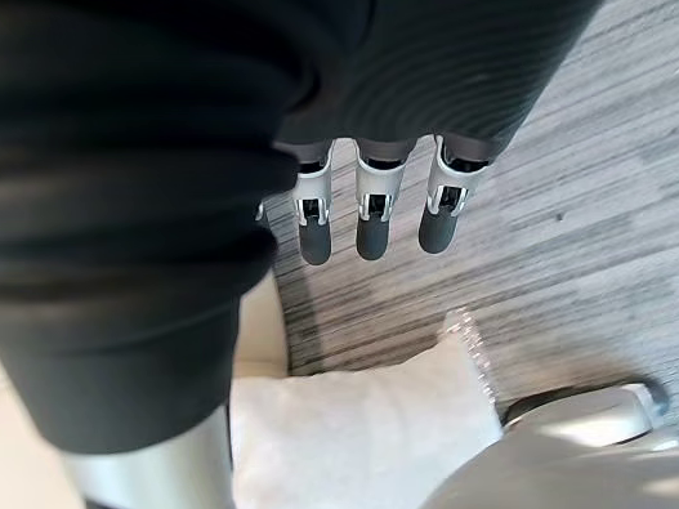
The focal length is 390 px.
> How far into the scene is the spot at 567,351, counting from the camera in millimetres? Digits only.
504
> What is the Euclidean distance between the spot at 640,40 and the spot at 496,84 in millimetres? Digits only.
671
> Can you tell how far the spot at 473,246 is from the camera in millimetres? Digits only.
586
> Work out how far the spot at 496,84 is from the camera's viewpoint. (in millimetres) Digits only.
78
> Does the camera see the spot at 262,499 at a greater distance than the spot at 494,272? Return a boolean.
false
